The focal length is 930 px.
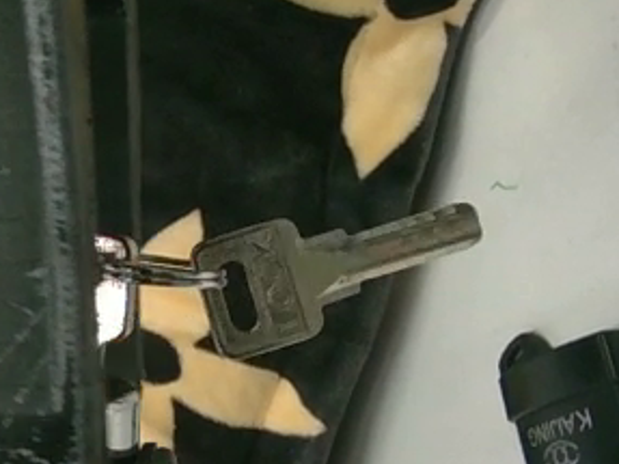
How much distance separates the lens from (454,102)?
0.445 m

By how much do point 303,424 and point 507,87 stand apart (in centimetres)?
17.6

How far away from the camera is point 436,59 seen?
42.3 centimetres

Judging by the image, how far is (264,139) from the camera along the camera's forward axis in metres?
0.420

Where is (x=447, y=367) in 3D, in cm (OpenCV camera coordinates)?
(5.9, 6.2, 43.7)

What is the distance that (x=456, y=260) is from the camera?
1.426 feet

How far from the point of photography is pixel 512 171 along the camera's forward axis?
0.403 meters

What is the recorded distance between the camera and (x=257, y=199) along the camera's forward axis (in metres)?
0.423

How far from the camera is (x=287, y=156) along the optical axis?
0.425 metres

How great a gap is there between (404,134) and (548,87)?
0.063 metres

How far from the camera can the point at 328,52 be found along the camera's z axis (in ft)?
1.366

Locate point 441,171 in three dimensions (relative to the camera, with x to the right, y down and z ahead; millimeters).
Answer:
(55, -26, 451)

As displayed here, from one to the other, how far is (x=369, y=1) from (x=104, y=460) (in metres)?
0.329

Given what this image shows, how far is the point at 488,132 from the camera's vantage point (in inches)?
16.48

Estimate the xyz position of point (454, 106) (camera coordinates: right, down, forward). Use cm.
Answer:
(5.9, -5.3, 44.5)
